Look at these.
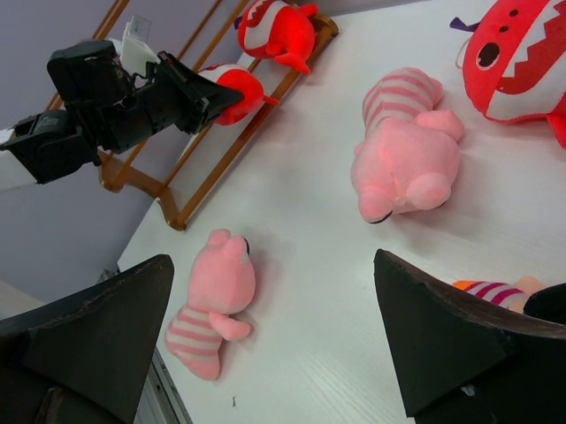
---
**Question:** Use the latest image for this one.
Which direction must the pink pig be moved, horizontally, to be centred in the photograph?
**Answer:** left

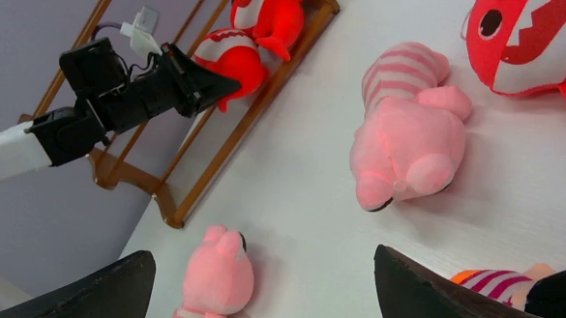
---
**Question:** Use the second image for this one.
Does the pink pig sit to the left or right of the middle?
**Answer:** right

